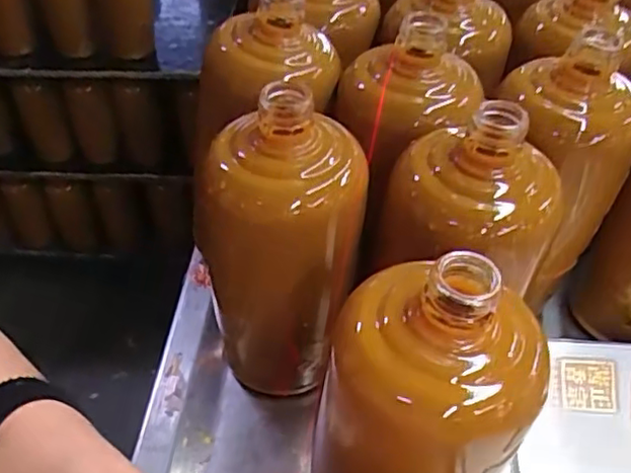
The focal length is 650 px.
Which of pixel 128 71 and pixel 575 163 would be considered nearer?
pixel 575 163

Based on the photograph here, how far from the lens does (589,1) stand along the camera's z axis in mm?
439

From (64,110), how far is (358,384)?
1036 mm

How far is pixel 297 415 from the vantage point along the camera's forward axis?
15.51 inches

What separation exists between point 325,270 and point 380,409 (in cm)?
10.1

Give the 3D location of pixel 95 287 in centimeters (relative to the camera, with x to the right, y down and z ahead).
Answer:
(-47.6, 10.9, 135.5)

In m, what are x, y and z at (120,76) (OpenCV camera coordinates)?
(-0.325, -0.261, 1.075)

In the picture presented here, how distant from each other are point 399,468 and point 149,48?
0.940m

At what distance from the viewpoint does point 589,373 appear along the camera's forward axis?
0.417m

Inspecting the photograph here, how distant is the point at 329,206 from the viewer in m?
0.307

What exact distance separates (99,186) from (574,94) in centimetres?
99.3

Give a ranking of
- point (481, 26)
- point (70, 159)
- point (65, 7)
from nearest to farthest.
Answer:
point (481, 26) → point (65, 7) → point (70, 159)

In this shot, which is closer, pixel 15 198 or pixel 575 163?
pixel 575 163

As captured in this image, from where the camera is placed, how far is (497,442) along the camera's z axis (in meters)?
0.236

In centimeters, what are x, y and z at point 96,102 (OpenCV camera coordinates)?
(-38.0, -22.8, 111.6)

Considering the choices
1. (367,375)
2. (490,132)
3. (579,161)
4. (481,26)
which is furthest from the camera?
(481,26)

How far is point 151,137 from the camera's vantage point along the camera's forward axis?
1.139 m

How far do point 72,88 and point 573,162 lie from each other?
0.939 m

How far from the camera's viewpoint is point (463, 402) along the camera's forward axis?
0.736ft

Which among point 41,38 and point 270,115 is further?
point 41,38

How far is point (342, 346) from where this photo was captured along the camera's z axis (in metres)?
0.263

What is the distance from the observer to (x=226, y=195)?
0.305 metres

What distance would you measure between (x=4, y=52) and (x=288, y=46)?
0.873 meters
